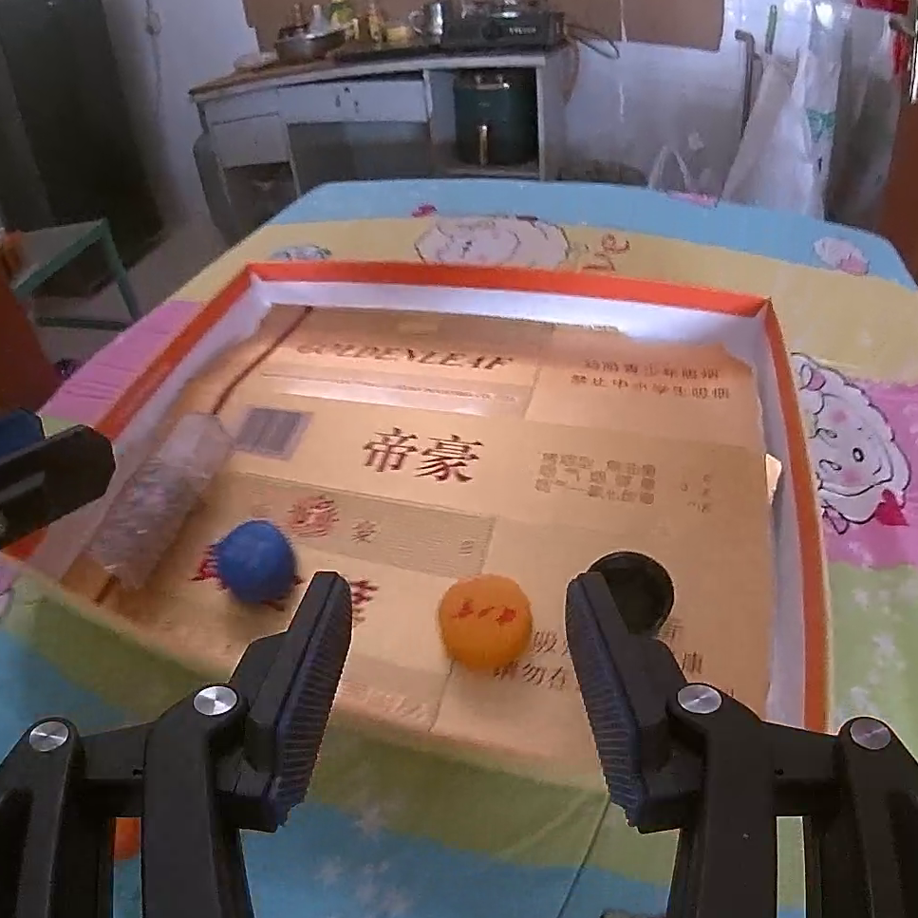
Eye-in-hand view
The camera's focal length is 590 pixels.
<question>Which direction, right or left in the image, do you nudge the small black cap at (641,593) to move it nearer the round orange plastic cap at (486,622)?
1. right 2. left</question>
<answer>2</answer>
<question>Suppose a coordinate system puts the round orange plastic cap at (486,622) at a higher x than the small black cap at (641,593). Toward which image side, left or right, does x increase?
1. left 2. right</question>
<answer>1</answer>
